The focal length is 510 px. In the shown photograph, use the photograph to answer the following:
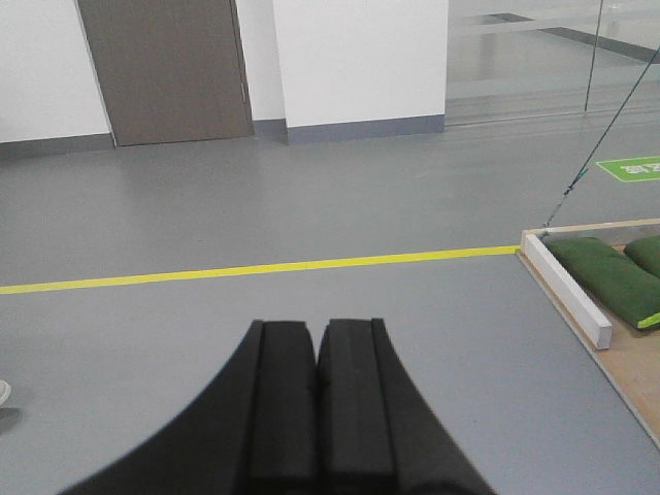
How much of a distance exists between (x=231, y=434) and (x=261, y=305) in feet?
5.035

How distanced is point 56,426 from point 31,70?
2.500 m

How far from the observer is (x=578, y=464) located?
1.023 m

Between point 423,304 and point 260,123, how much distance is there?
2005mm

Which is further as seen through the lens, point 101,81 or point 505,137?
point 101,81

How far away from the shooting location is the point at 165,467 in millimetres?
78

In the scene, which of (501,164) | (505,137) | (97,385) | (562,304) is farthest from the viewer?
(505,137)

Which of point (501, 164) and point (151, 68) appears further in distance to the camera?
point (151, 68)

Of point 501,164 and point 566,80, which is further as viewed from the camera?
point 566,80

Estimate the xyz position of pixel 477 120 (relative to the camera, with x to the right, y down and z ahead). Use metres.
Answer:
(0.979, -0.636, 3.097)

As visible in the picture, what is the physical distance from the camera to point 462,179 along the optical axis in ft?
7.742

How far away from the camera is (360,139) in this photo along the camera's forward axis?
9.884 ft

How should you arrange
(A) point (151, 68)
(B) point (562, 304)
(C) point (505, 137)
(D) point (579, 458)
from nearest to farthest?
(D) point (579, 458) → (B) point (562, 304) → (C) point (505, 137) → (A) point (151, 68)

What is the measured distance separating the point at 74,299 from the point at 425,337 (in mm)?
1151

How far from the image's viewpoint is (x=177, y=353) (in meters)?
1.427

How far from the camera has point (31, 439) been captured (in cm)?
119.2

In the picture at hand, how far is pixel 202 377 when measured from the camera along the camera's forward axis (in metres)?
1.326

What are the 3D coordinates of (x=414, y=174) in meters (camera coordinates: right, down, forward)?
(0.471, -0.243, 2.459)

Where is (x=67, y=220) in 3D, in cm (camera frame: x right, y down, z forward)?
(-111.8, -2.1, 230.3)

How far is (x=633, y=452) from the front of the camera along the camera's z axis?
1036mm

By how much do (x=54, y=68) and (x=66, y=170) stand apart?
62.7cm

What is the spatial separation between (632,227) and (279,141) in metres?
1.956

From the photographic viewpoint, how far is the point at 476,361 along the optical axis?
1.303 meters
